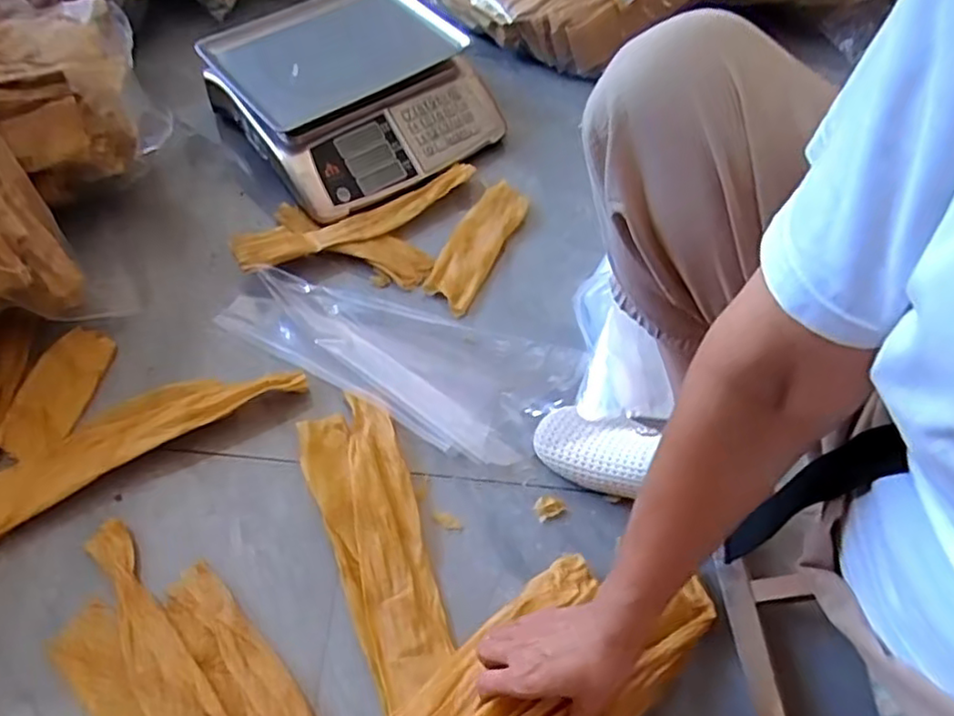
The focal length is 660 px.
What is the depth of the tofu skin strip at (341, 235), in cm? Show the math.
Edges: (237, 237), (467, 182)
Actual size ≈ 31.7 cm
Size in pixels = √((467 - 237)² + (237 - 182)²) = 236 px
Distance = focal length · actual size / size in pixels = 660 · 31.7 / 236 = 88.7 cm
